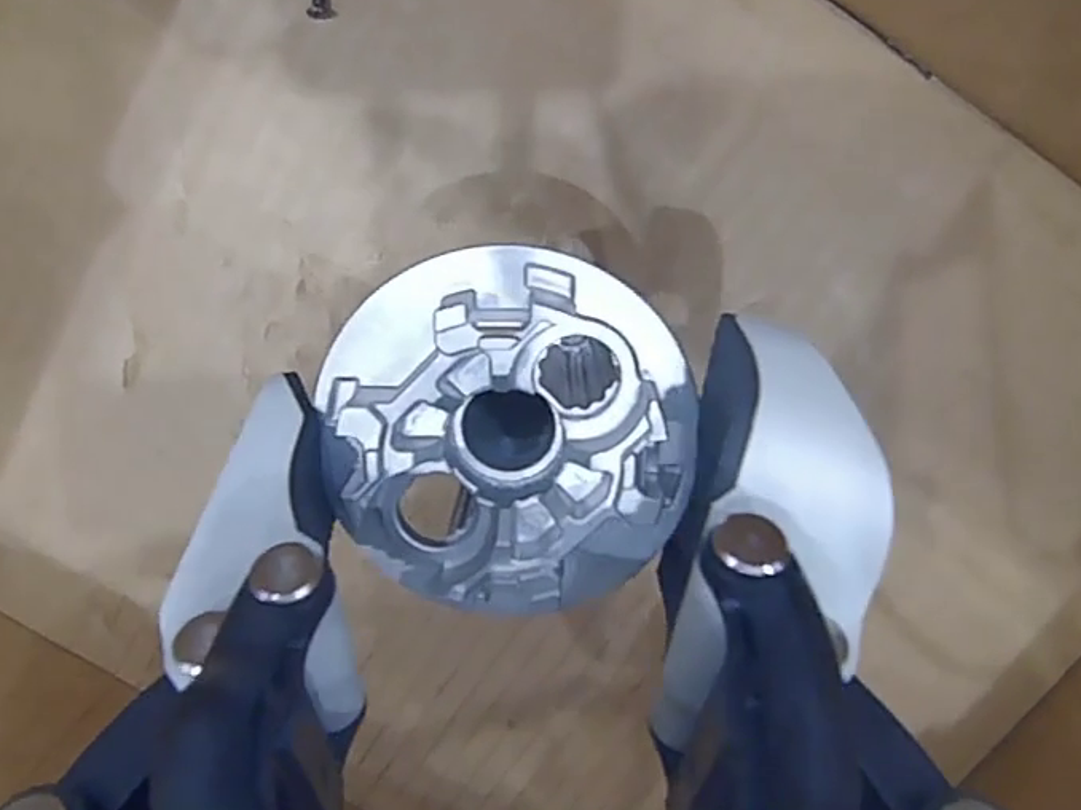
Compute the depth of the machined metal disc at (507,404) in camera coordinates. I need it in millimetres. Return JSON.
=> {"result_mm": 112}
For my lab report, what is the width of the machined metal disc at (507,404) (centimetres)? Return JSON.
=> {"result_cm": 5.3}
